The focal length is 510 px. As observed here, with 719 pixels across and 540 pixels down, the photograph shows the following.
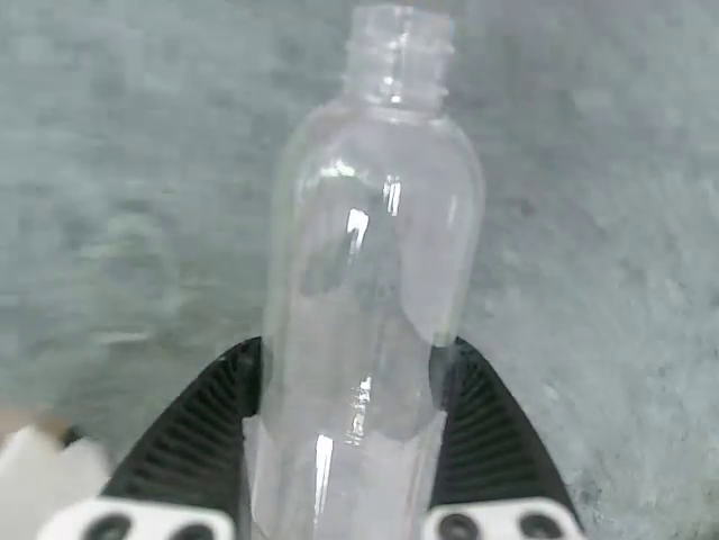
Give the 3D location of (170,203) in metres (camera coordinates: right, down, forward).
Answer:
(-0.077, -0.026, 0.195)

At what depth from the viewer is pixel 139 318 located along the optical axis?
0.204m

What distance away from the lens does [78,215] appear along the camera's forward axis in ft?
0.623

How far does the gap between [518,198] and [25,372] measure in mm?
214

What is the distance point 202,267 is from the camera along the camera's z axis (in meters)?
0.204

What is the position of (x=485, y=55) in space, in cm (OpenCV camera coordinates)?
(4.6, -8.6, 20.3)

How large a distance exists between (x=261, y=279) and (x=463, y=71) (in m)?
0.117

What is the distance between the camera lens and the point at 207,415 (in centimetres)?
9.6

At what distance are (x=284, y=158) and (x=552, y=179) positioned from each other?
11.6 centimetres

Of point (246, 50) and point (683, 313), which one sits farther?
point (683, 313)

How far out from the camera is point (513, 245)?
8.96 inches

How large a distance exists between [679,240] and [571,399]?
0.306ft

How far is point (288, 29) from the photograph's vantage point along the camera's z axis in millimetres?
187

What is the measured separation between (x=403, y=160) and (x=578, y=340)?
0.131 m

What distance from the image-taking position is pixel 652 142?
0.744 ft

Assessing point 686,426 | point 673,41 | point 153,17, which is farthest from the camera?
point 686,426

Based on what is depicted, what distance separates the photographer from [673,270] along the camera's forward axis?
248mm

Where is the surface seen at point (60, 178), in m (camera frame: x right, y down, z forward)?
(-0.113, -0.034, 0.185)

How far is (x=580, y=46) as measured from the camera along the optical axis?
0.685 feet

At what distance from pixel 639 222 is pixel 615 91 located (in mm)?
61

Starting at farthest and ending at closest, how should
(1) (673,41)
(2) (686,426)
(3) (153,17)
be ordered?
1. (2) (686,426)
2. (1) (673,41)
3. (3) (153,17)

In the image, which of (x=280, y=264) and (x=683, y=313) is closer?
(x=280, y=264)

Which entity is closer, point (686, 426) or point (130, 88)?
point (130, 88)
